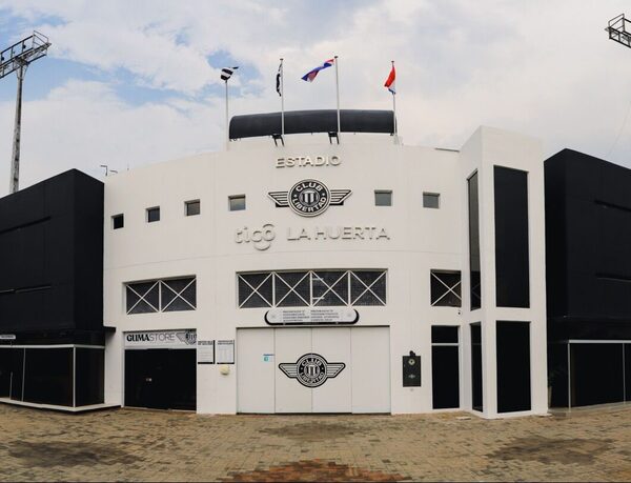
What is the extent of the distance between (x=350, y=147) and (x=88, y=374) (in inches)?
464

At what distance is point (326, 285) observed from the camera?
20.9 m

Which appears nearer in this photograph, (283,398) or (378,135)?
(283,398)

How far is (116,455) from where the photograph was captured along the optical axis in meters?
14.3

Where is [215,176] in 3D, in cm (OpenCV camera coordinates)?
(-334, -217, 2194)

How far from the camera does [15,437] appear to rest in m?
16.8

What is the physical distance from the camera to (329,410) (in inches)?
799

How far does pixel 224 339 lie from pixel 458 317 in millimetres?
7503

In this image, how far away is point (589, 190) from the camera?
21.2 m

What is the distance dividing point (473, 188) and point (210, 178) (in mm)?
8551

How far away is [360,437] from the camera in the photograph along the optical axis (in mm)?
15992

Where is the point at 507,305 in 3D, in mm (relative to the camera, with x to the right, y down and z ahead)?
(5621, 1879, 19328)

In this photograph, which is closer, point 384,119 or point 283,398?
point 283,398

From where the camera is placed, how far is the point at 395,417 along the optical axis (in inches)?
769

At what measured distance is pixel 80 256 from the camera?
23234 millimetres

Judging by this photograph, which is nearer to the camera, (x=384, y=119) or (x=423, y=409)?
(x=423, y=409)

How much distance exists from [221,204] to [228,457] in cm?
992

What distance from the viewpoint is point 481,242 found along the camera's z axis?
19562 millimetres

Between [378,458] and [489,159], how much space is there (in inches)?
399

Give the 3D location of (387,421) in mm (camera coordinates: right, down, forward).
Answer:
(2031, 5071, 18609)

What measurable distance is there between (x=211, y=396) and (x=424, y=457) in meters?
9.42
